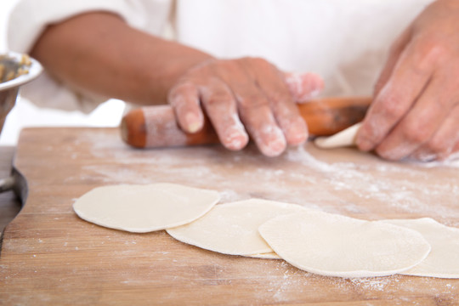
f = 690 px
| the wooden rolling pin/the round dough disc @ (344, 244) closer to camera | the round dough disc |
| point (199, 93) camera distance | 0.497 meters |
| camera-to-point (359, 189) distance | 0.450 meters |
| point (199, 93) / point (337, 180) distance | 0.118 meters |
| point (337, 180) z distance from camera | 0.463 meters |
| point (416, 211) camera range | 0.424 meters |
